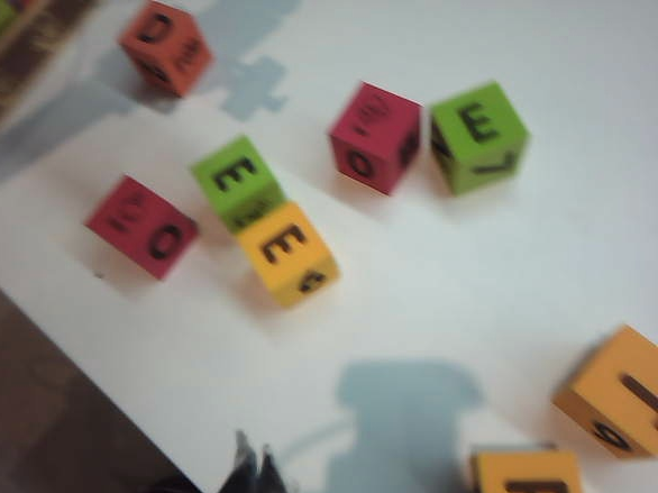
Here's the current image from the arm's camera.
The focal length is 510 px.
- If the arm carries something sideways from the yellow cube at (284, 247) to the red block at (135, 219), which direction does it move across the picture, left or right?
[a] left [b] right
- [a]
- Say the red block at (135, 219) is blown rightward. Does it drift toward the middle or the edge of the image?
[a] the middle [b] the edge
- [a]
